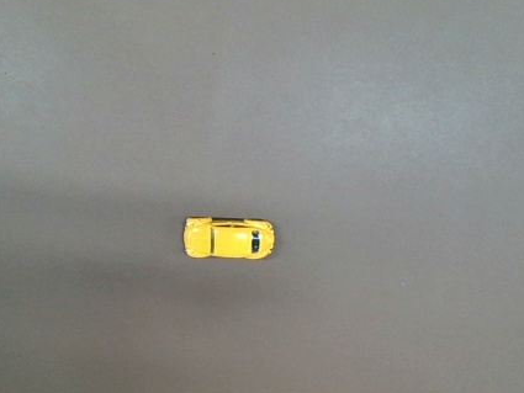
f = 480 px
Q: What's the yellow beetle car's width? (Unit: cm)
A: 4.2 centimeters
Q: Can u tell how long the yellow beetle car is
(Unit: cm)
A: 10.2 centimeters
